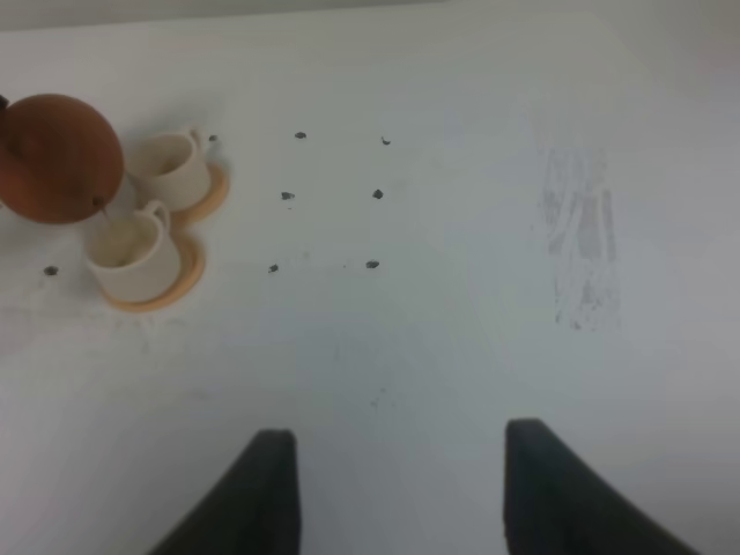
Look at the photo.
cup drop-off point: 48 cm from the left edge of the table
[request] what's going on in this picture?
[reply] a brown rounded object is by two white cups on tan coasters at the left of a pale, marked surface, with two dark gripper fingers at the bottom edge.
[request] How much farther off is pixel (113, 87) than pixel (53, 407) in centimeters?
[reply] 23.7 cm
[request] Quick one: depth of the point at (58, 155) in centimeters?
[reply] 40.6 cm
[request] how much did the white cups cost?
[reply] i can't tell what the cups cost from a photo.
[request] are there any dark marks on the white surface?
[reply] yes, there are several small dark marks on it.
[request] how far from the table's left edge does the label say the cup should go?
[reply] the label says 48 cm.
